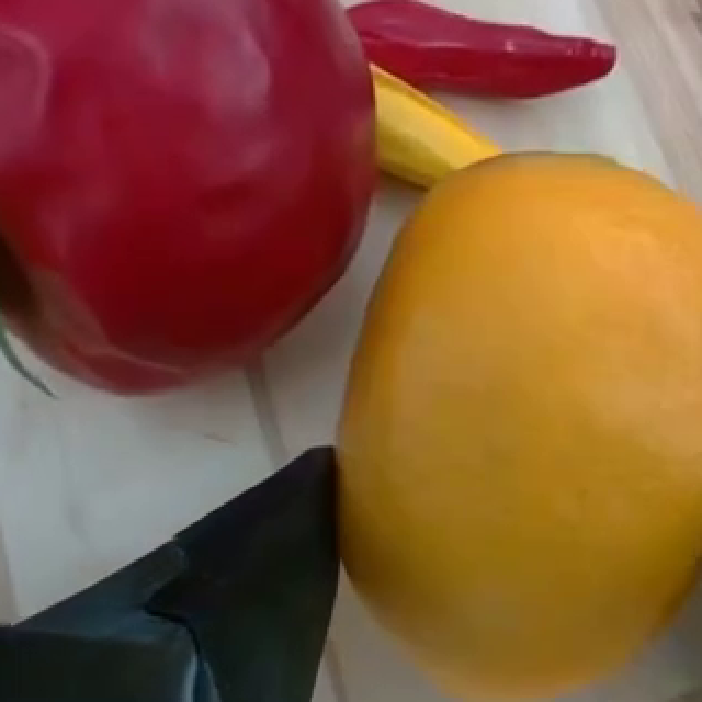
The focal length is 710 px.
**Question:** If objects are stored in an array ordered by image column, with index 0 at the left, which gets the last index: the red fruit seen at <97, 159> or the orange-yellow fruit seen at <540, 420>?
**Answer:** the orange-yellow fruit

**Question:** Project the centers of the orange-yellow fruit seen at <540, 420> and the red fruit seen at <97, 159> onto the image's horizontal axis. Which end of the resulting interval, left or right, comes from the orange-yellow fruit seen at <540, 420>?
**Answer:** right

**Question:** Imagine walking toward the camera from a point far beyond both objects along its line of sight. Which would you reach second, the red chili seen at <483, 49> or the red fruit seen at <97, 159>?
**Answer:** the red fruit

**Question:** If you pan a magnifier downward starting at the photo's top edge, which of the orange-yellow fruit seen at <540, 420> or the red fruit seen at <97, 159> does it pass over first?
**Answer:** the red fruit

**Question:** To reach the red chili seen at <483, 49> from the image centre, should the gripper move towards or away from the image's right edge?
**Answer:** towards

